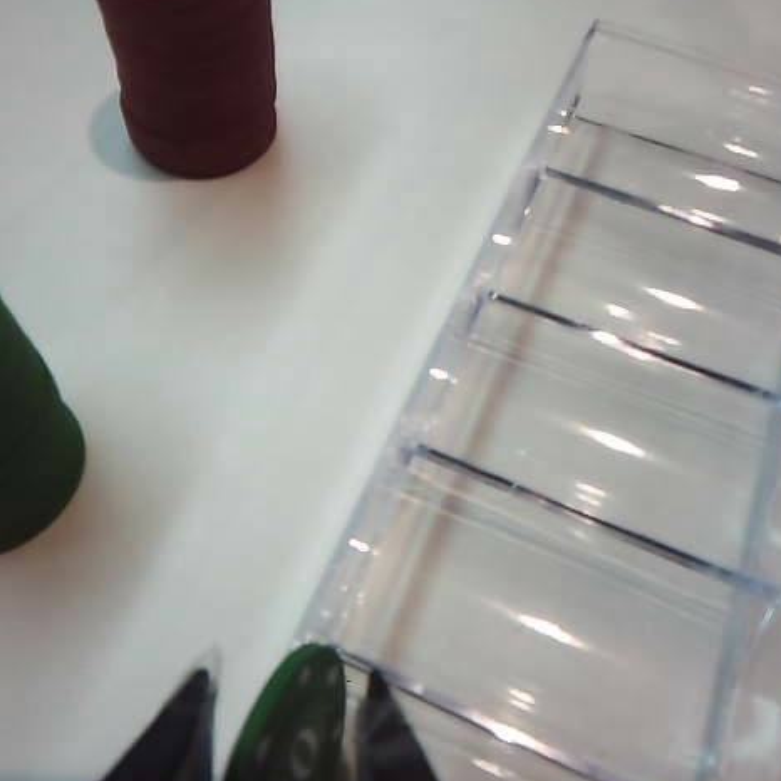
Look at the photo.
Operator: Should the box at (649, 496) go left or right if it is to be horizontally centred in this photo?
Robot: left
Operator: In the photo, does the chip at (292, 729) lie right or left of the box at (649, 496)?
Robot: left
Operator: Relative to the camera, is the chip at (292, 729) closer or farther than the box at (649, 496)?
Robot: closer
Operator: Against the box at (649, 496), is the chip at (292, 729) down or up in the picture?
Robot: down
